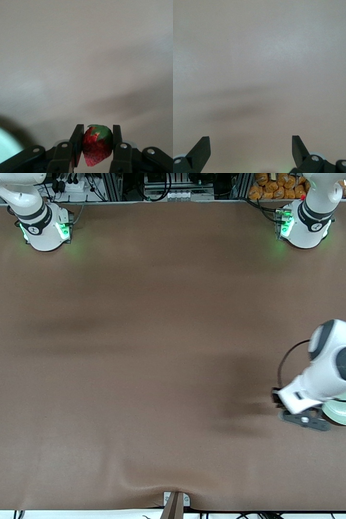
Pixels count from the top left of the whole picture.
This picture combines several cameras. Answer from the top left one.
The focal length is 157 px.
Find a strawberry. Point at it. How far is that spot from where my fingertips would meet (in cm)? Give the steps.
Where the fingertips would meet: pixel (97, 139), depth ≈ 16.4 cm
Strawberry: pixel (97, 144), depth ≈ 13.3 cm
Ahead = object depth - fingertip depth = 13.3 - 16.4 = -3.1 cm
Right of the fingertips ≈ 0.2 cm
Down from the fingertips ≈ -0.7 cm
Distance = √(ahead² + right² + down²) = √((-3.1)² + 0.2² + (-0.7)²) = 3.2 cm
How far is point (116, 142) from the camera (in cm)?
12.6
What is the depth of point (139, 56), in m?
0.251
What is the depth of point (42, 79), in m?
0.248
